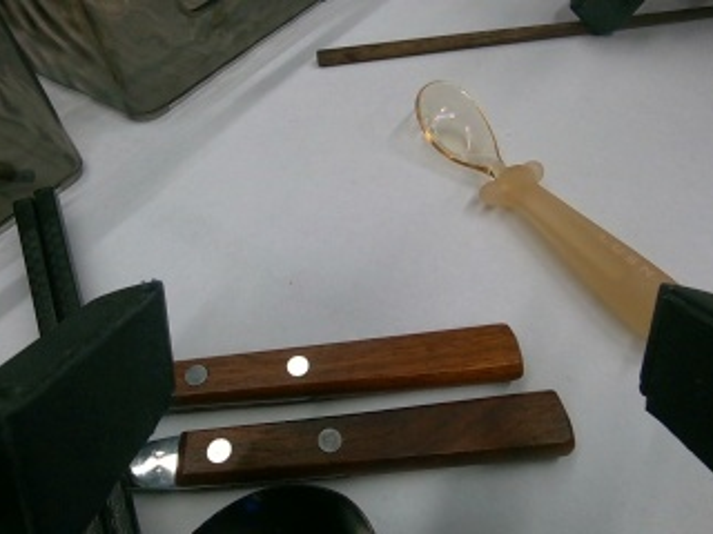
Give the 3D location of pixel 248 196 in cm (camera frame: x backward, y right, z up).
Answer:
(-18.3, -4.1, 2.6)

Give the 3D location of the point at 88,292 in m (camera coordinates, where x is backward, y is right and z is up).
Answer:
(-0.156, -0.086, -0.008)

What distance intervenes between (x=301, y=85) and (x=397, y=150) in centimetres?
6.2

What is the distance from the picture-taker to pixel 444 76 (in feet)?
0.765

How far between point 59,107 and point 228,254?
4.70 inches

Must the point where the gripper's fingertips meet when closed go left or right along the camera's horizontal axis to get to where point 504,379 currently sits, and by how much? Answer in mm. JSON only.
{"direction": "right", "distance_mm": 29}

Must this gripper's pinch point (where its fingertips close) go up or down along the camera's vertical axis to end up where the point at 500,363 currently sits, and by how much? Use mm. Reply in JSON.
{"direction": "down", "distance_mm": 19}

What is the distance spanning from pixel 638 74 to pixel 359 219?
171 millimetres

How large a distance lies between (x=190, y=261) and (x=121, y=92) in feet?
0.287

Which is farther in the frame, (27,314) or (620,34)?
(620,34)

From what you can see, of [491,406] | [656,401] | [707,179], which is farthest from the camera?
[707,179]

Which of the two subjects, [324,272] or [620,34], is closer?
[324,272]

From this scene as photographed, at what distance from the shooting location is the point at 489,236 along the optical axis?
0.172 m

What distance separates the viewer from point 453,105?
0.218 metres

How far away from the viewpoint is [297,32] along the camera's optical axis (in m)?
0.256

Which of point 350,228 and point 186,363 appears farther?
point 350,228

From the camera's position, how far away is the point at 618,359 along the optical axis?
0.143 metres

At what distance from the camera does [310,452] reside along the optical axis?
11.6cm

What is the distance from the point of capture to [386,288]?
0.520 feet

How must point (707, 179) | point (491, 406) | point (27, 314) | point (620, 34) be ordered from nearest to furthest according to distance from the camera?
point (491, 406)
point (27, 314)
point (707, 179)
point (620, 34)

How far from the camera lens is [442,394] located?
13.3cm

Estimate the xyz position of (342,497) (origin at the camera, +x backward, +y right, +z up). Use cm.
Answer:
(-10.1, -0.3, -4.8)

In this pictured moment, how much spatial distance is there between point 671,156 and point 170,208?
0.668 feet

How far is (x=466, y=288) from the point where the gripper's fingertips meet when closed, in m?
0.052

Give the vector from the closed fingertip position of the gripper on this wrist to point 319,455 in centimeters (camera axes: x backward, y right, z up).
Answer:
(-0.3, -2.0, -3.8)

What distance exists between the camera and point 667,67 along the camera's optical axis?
0.792 feet

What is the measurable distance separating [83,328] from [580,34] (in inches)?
11.14
